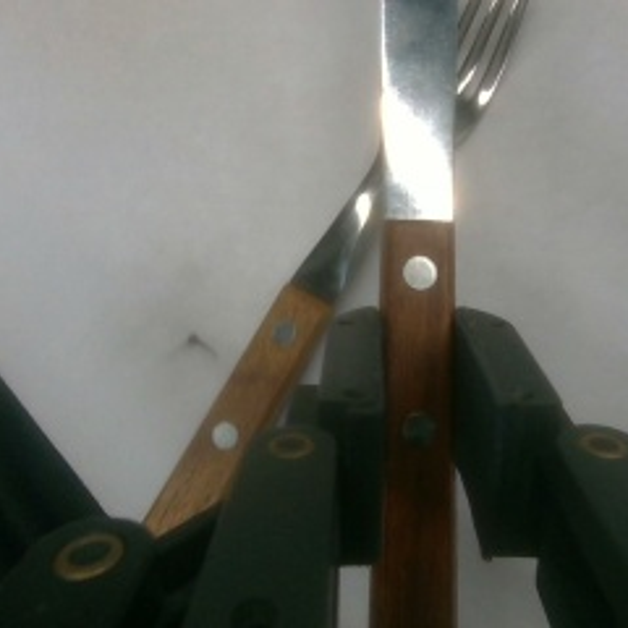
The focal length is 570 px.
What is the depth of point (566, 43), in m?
0.146
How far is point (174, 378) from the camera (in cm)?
14.7
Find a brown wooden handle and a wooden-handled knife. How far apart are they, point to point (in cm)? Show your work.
Brown wooden handle: at (252, 396), depth ≈ 13.1 cm
Wooden-handled knife: at (414, 569), depth ≈ 8.7 cm
Difference in the image plane ≈ 3.9 cm
Depth difference = 13.1 - 8.7 = 4.4 cm
Straight-line distance = √(difference in the image plane² + depth difference²) = √(3.9² + 4.4²) = 5.9 cm
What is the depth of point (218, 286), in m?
0.149
